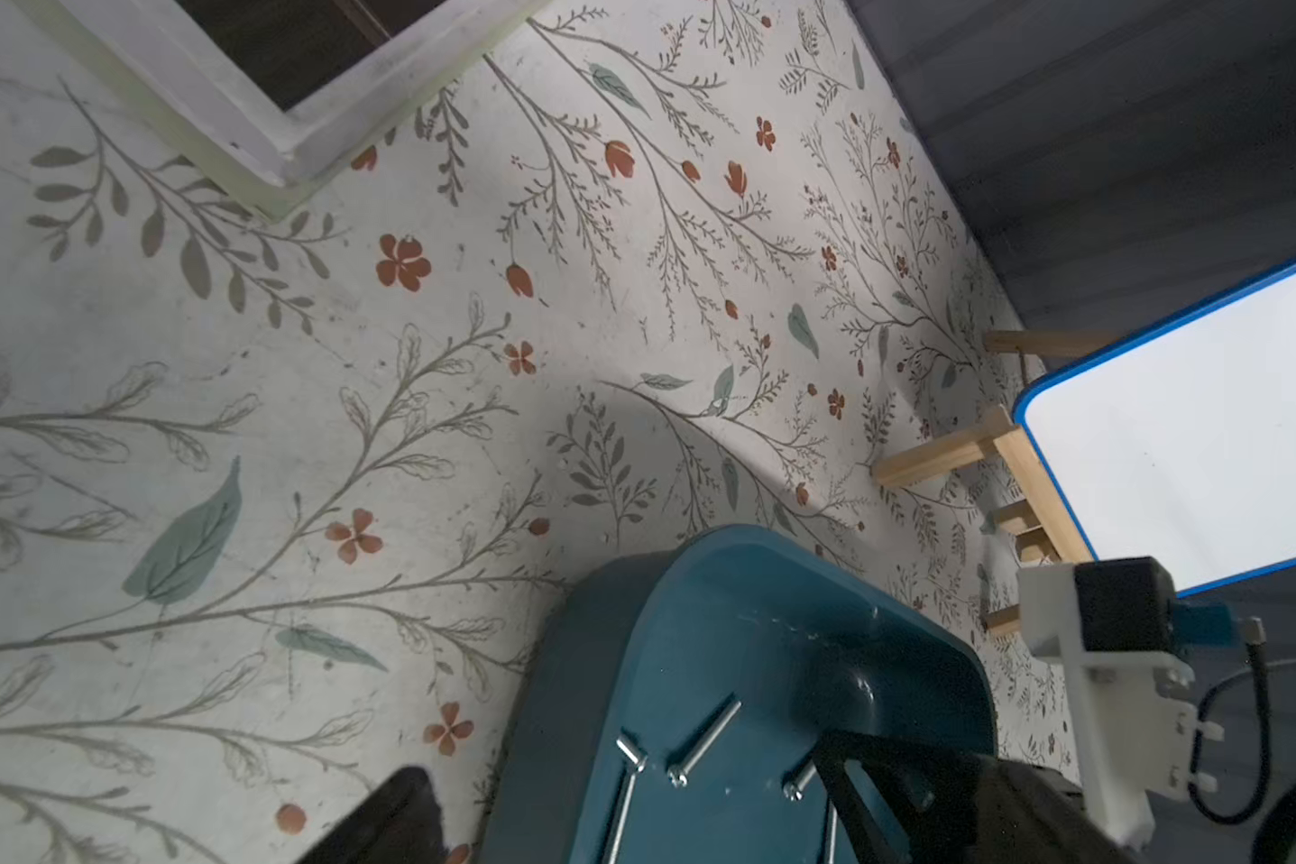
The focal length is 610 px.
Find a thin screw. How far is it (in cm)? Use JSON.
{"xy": [725, 716], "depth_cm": 25.6}
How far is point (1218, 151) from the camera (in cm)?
43.5
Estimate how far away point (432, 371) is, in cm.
19.0
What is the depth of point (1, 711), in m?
0.12
